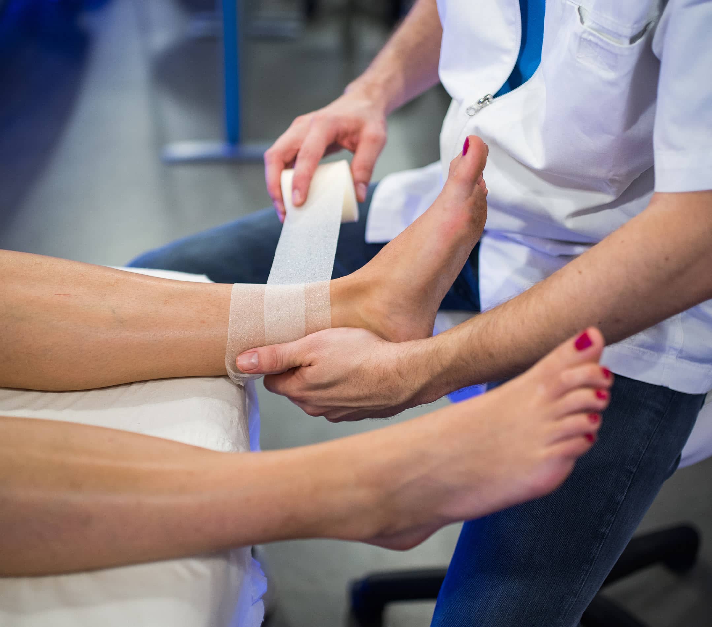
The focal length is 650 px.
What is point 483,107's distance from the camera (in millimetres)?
869

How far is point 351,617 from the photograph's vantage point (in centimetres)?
113

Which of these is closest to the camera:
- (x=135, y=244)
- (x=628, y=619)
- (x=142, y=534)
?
(x=142, y=534)

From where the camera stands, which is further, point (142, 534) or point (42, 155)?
point (42, 155)

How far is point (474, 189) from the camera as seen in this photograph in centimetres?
79

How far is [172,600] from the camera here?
59 cm

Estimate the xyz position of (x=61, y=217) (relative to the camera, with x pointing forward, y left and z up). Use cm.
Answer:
(204, 92, 30)

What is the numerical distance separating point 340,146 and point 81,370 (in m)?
0.55

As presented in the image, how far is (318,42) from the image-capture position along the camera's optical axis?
11.0ft

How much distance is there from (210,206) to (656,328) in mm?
1660

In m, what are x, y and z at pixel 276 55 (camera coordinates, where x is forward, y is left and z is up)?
(3.21, 0.39, 1.27)

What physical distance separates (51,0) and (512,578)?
376 cm

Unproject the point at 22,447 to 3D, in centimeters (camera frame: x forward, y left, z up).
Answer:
(62, 31, -13)

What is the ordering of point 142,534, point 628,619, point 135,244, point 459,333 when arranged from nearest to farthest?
1. point 142,534
2. point 459,333
3. point 628,619
4. point 135,244

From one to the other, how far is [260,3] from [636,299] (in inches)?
139

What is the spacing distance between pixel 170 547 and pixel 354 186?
0.60 m

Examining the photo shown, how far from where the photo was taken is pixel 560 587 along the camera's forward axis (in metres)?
0.71

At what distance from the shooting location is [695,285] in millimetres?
646

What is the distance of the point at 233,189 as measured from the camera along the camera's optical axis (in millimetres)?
2266

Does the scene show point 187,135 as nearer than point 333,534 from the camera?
No

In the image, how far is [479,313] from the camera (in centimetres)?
81

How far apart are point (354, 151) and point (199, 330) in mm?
432

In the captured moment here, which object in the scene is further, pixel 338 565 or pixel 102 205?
pixel 102 205
